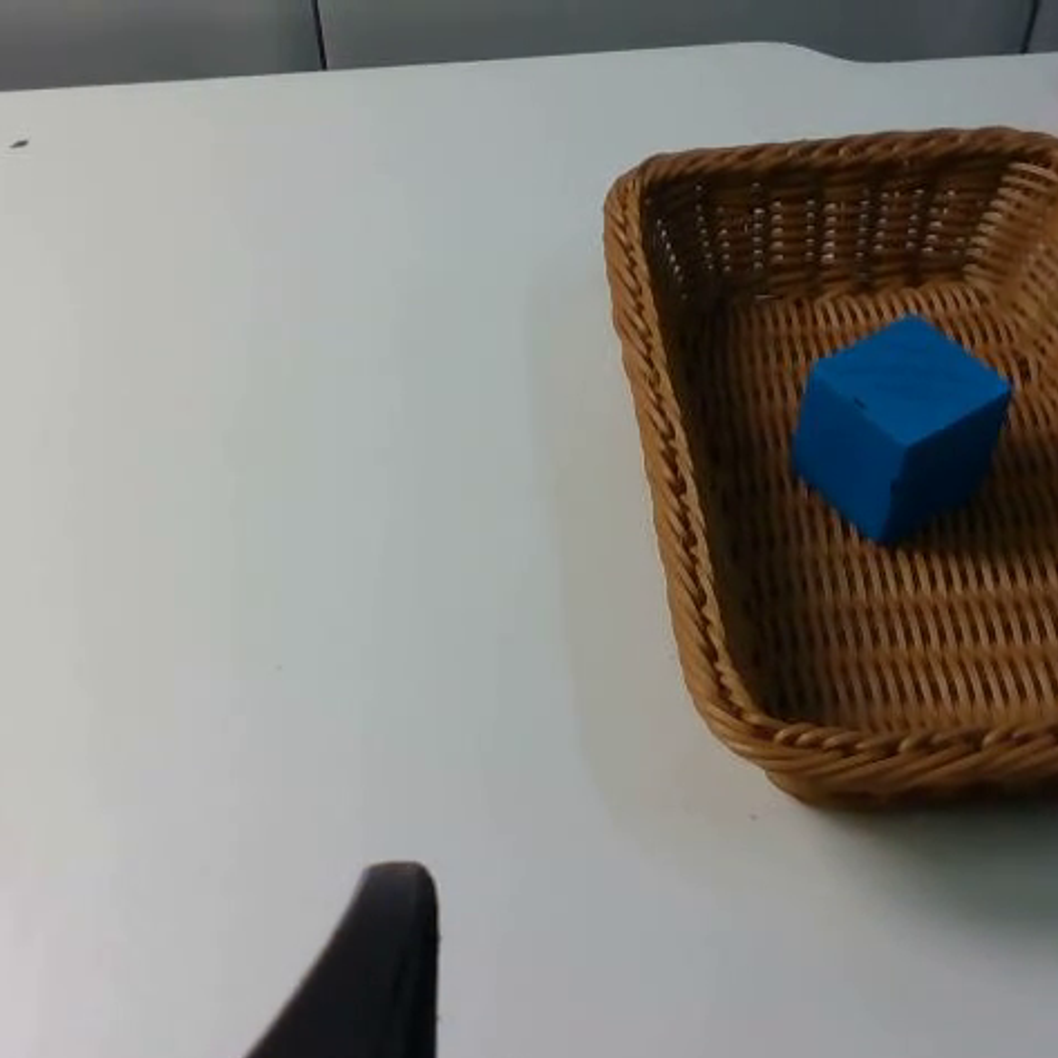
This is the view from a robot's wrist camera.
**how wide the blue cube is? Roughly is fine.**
Probably around 8 cm.

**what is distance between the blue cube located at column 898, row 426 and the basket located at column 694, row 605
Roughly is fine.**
Roughly 11 cm.

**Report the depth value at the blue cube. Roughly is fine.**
The camera is 47 cm from the blue cube.

